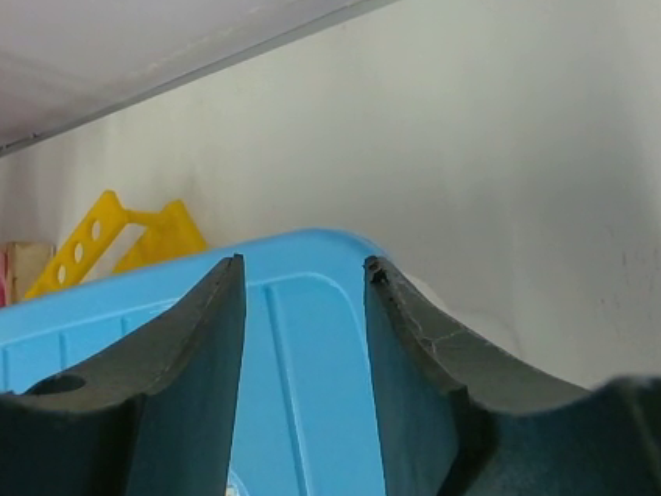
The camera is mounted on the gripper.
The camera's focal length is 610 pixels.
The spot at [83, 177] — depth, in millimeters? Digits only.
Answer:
720
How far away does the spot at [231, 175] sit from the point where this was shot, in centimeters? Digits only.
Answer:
58.9
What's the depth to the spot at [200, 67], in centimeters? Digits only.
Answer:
62.5
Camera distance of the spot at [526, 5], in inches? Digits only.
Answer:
17.4
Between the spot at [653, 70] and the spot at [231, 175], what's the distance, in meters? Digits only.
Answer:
0.368
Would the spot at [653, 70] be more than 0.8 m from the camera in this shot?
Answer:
no
